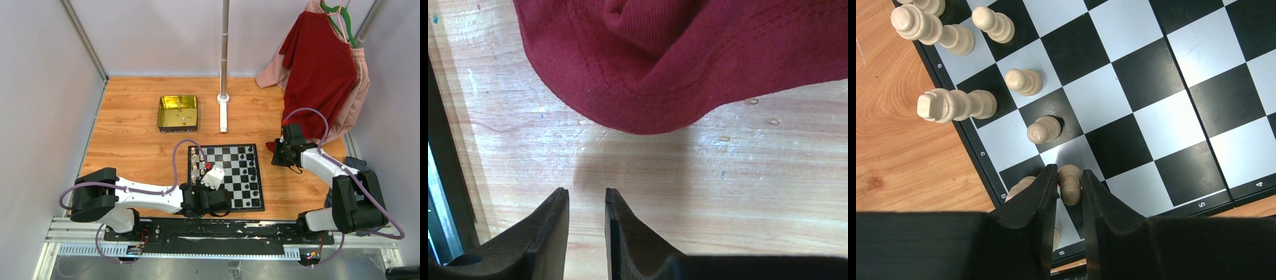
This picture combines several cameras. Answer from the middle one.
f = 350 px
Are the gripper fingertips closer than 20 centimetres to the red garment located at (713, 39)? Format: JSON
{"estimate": true}
